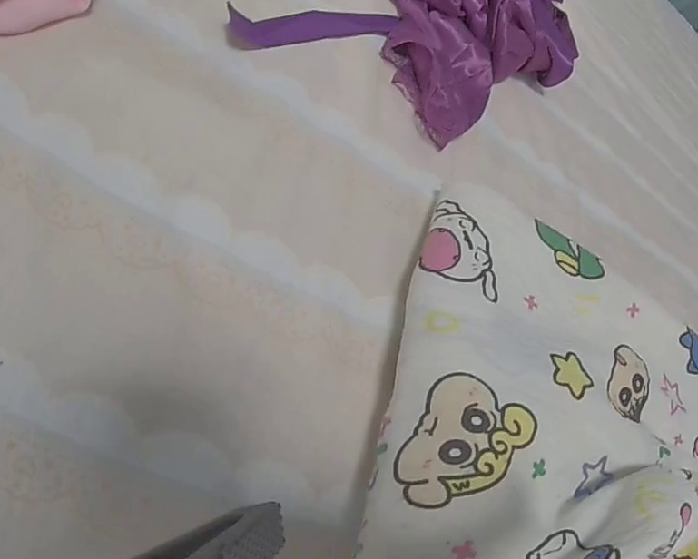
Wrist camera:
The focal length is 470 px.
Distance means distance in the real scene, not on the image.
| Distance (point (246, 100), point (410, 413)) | 14.6 cm. |
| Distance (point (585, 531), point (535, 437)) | 3.7 cm. |
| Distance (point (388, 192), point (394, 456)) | 12.1 cm. |
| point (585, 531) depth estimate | 13.2 cm. |
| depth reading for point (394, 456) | 15.0 cm. |
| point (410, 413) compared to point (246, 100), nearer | Point (410, 413). |
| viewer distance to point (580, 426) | 16.0 cm. |
